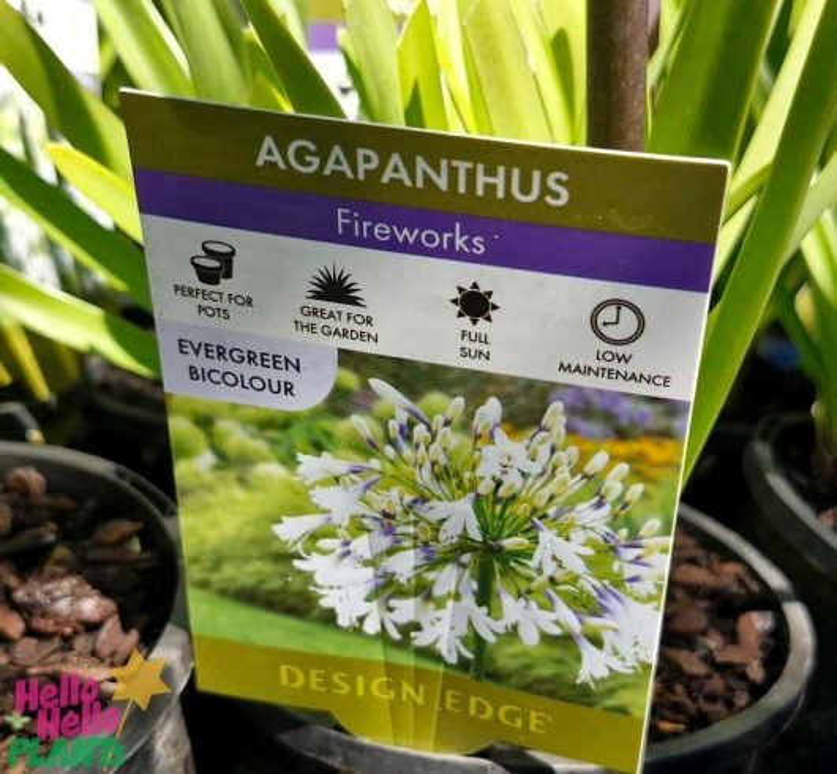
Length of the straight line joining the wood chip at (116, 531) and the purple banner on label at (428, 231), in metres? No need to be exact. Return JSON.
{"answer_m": 0.17}
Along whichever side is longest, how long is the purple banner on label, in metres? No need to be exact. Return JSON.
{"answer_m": 0.10}
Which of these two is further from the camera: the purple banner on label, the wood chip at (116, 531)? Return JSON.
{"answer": "wood chip"}
